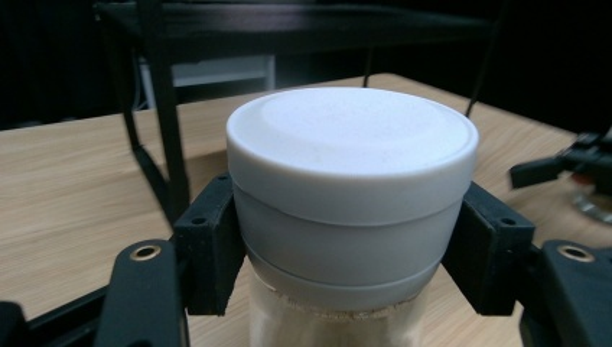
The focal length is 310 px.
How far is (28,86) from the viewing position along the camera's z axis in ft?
5.048

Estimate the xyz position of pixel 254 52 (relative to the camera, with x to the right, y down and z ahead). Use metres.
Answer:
(-0.032, -0.076, 0.195)

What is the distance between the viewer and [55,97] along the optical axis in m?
1.610

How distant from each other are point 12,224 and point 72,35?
175.8cm

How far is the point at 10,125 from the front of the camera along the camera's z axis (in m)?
1.538

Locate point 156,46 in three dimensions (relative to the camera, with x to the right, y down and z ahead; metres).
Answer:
(-0.080, -0.068, 0.167)

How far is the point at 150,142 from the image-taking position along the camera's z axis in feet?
1.265

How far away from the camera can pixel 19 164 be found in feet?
0.991

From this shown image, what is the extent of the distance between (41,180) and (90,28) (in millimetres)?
1696

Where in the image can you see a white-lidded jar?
(350, 210)

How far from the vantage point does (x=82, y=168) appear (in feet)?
1.006

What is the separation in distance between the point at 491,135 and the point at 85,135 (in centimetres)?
53.8

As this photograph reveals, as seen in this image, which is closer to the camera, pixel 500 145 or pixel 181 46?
pixel 181 46

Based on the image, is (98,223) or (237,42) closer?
(237,42)

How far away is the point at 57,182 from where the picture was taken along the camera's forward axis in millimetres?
282

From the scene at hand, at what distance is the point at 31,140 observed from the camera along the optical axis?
0.340 m

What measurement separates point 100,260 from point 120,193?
0.265 ft

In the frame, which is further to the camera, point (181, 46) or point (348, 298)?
point (181, 46)
